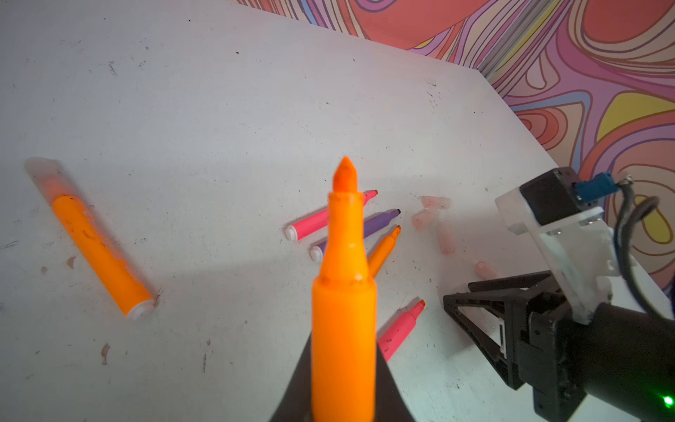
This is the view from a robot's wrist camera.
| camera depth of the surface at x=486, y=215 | 352mm. |
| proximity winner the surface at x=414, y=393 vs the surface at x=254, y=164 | The surface at x=414, y=393. |
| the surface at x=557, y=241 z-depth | 165mm. |
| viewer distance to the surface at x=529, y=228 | 171mm. |
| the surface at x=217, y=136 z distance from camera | 251mm. |
